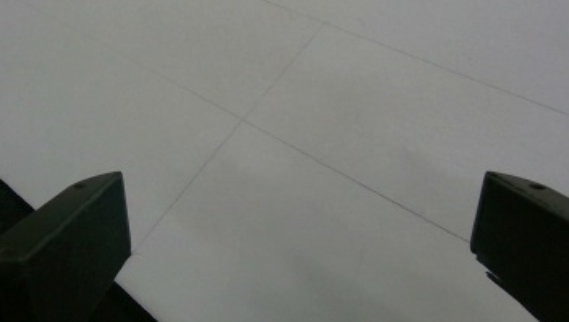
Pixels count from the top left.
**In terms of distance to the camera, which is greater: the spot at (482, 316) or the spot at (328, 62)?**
spot at (328, 62)

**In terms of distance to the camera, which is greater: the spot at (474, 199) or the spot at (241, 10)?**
spot at (241, 10)

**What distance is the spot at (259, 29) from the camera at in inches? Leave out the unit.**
9.5

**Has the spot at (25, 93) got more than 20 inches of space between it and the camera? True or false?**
False

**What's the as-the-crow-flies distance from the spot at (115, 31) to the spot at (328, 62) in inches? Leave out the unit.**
6.3

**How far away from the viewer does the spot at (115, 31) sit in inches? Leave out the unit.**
10.0

